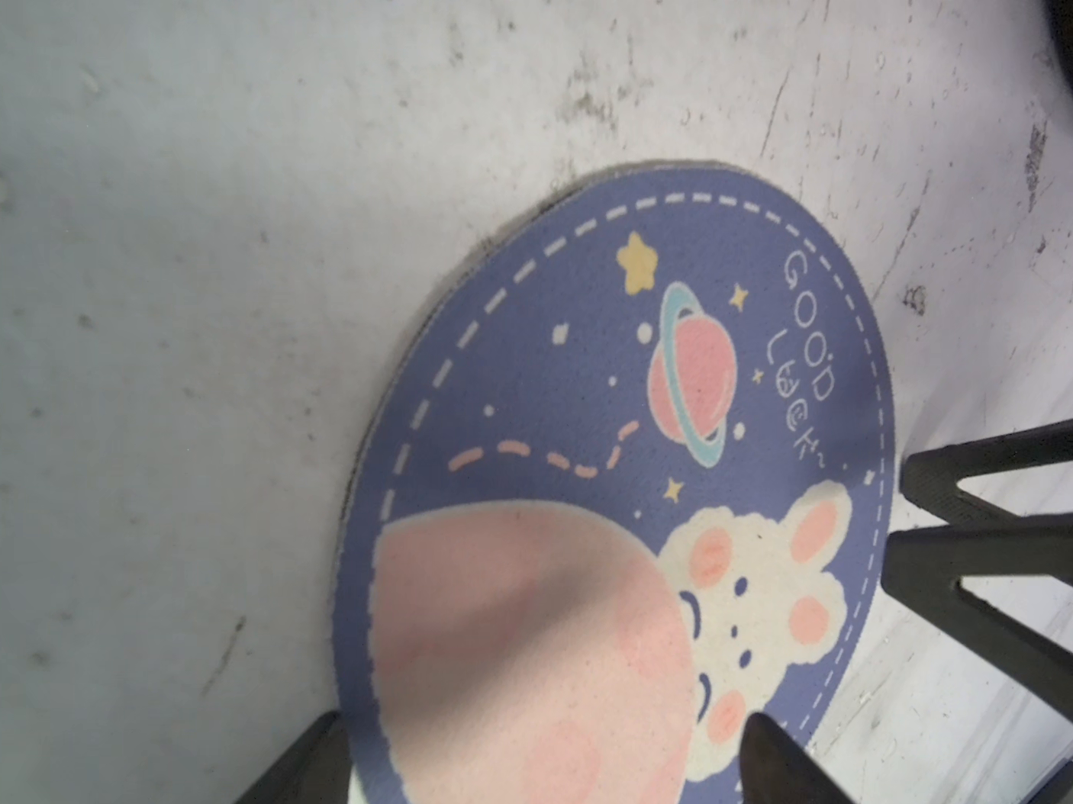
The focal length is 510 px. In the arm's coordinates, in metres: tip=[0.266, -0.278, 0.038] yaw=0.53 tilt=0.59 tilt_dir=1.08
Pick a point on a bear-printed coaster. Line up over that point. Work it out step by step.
Bear-printed coaster: at (617, 512)
Where the gripper would land: (515, 691)
Gap right in the image ≈ 0.024 m
Gap up in the image ≈ 0.033 m
Image right, in the arm's axes = (cos(yaw), sin(yaw)) = (cos(0.53), sin(0.53)) = (0.863, 0.506)
Image up, in the arm's axes = (-sin(yaw), cos(yaw)) = (-0.506, 0.863)
Move = gap right * image right + gap up * image up = 0.024 * (0.863, 0.506) + 0.033 * (-0.506, 0.863) = (0.004, 0.041) m
Target = tip + move = (0.266, -0.278) + (0.004, 0.041) = (0.270, -0.237) m
Distance to move = sqrt(0.004^2 + 0.041^2) = 0.041 m
Lined up before the move (within 0.02 m)? 0.041 >= 0.02, so no
